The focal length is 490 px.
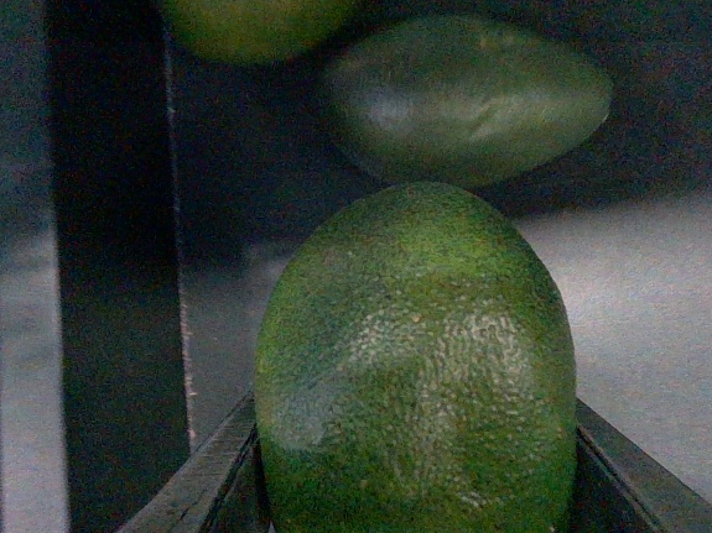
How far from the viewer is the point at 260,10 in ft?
0.538

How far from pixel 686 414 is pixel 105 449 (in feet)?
0.653

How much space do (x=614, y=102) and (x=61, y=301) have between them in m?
0.203

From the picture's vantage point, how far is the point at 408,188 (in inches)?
3.38

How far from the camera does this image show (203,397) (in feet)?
0.692

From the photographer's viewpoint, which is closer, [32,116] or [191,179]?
[32,116]

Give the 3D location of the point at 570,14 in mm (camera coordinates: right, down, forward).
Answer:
(81, -96, 189)

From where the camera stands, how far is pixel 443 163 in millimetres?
158

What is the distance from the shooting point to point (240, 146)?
21.7cm

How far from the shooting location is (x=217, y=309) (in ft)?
0.701

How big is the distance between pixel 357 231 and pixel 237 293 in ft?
0.475

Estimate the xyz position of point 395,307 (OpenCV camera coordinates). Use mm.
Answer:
(6, 6, 70)

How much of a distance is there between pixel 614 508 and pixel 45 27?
0.199m

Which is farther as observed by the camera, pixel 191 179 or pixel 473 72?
pixel 191 179

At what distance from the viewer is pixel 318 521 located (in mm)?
68

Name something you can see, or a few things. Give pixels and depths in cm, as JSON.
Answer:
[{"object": "avocado", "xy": [416, 334], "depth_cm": 6.8}]

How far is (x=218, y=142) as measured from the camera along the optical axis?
22.0 centimetres

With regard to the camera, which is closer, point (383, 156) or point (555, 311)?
point (555, 311)
